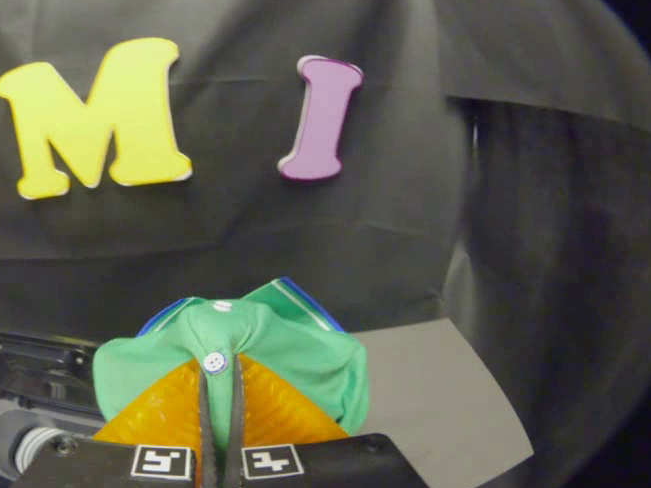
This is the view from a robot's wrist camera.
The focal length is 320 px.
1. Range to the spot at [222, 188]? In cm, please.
about 58.2 centimetres
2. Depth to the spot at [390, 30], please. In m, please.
about 0.520 metres
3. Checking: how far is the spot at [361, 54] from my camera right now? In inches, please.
about 21.1 inches
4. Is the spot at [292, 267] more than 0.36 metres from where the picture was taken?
yes
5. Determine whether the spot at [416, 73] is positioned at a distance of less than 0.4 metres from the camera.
no
